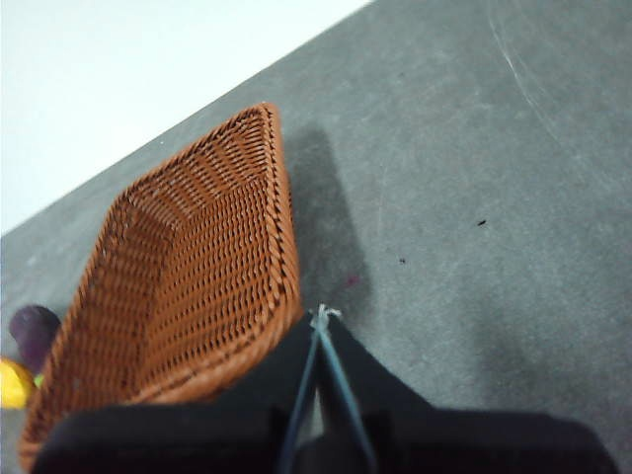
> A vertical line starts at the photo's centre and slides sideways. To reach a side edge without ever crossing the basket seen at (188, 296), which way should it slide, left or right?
Right
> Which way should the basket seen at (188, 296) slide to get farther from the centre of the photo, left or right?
Left
